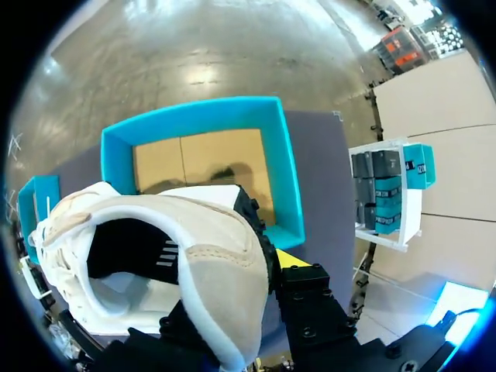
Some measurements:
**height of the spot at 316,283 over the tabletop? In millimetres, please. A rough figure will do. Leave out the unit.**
345

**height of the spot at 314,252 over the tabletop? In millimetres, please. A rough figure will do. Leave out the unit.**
0

